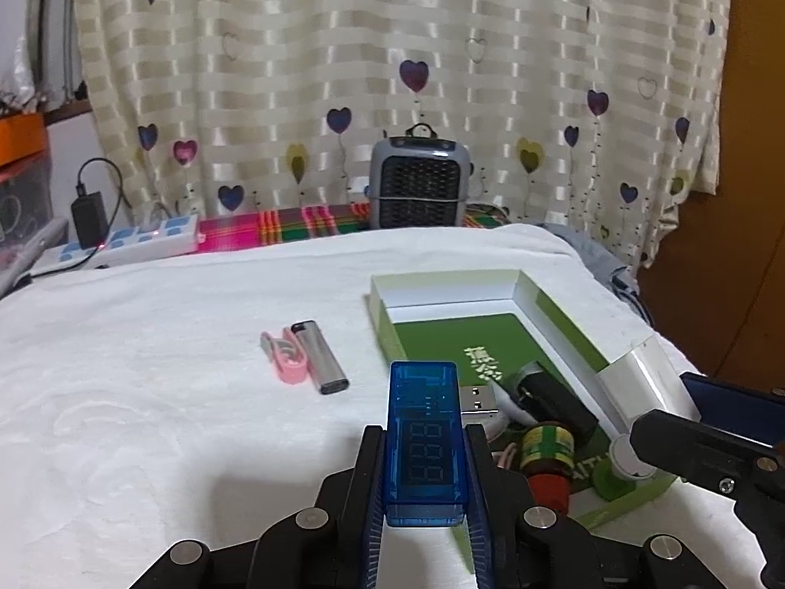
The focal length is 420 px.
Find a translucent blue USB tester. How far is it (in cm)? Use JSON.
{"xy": [426, 477], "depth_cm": 9.9}
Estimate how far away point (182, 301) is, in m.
0.348
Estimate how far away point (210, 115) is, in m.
0.546
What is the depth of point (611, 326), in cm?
39.0
